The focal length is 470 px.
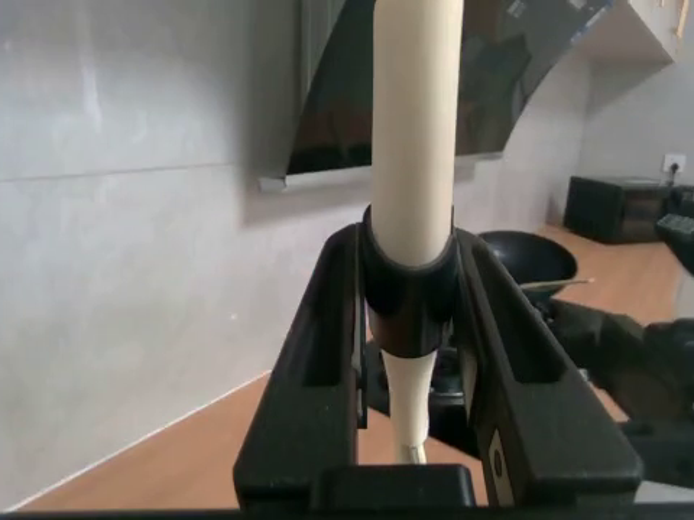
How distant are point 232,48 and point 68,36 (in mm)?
247

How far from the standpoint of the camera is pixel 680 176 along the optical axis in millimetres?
1592

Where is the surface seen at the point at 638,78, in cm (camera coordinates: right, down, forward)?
(102.5, -63.9, 160.7)

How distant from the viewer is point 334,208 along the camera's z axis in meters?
1.081

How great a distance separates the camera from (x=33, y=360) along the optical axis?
632mm

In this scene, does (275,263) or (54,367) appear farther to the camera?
(275,263)

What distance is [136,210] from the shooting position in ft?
2.304

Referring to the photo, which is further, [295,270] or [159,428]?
[295,270]

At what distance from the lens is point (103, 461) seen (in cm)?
71.1

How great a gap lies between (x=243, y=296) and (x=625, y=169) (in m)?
1.549

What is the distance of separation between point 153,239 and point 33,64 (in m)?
0.267

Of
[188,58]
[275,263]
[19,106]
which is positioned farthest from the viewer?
[275,263]

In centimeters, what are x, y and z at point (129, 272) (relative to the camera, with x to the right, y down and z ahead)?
(-31.9, 1.8, 71.3)

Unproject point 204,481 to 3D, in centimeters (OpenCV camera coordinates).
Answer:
(-19.9, 31.1, 66.9)

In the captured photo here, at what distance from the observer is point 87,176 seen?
2.092 feet

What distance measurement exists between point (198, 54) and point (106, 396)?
534 millimetres

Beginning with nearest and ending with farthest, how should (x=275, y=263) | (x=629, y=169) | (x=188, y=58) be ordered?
(x=188, y=58) → (x=275, y=263) → (x=629, y=169)

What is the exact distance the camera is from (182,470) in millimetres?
689

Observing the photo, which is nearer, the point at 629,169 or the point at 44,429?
the point at 44,429

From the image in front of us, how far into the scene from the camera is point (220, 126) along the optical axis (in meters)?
0.788

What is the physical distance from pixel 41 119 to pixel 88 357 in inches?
12.83

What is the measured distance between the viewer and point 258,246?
0.914 metres

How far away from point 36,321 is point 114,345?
11.8 centimetres
